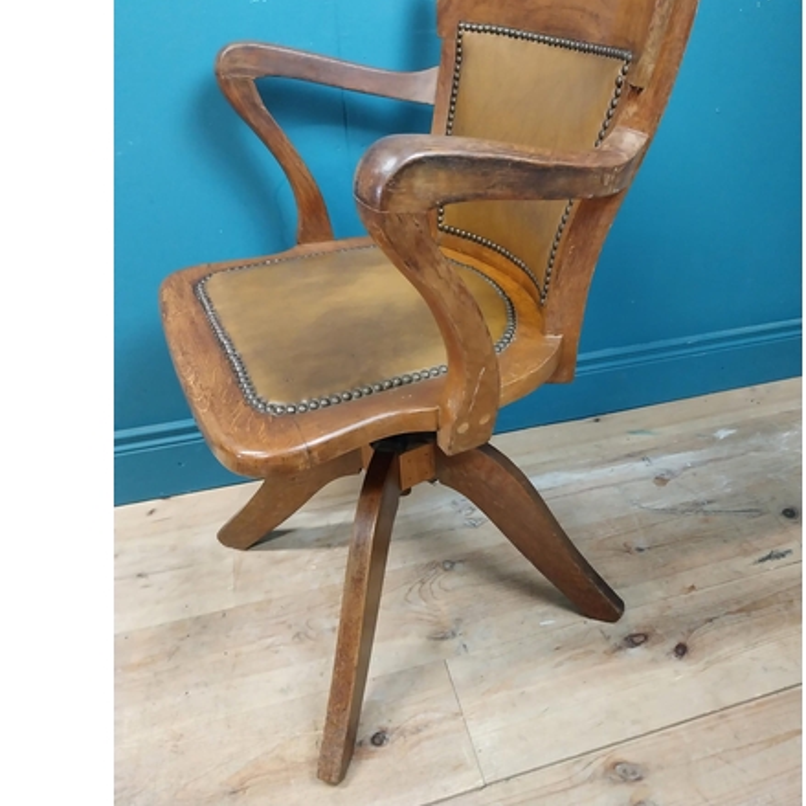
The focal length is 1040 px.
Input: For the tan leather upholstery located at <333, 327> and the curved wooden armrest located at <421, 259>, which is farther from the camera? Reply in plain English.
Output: the tan leather upholstery
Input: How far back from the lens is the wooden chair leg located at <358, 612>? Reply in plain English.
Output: The depth is 117.9 cm.
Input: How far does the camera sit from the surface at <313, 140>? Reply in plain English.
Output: About 147.5 cm from the camera.
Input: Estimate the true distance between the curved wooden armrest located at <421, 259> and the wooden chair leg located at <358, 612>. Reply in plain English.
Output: Close to 46.0 cm.
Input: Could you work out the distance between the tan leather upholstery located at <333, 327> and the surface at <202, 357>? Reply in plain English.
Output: Estimated: 14.4 cm.
